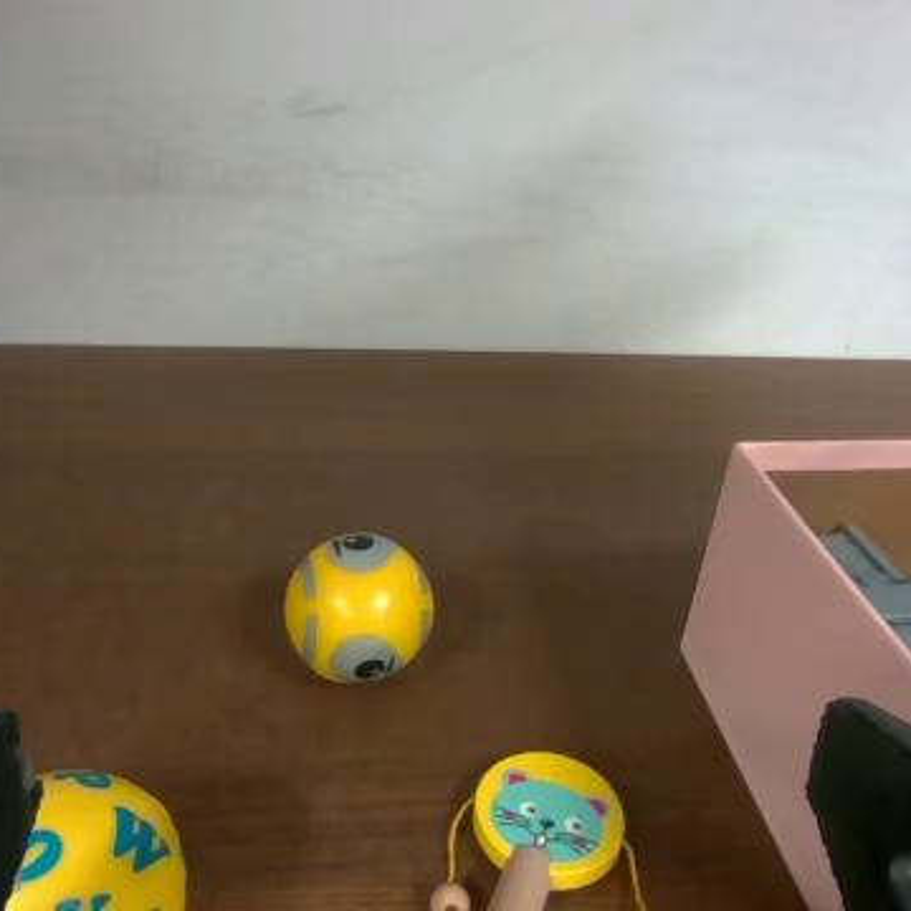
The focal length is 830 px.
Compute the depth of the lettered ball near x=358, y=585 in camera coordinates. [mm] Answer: It's roughly 305 millimetres from the lens.
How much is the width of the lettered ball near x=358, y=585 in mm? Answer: Looks like 57 millimetres.
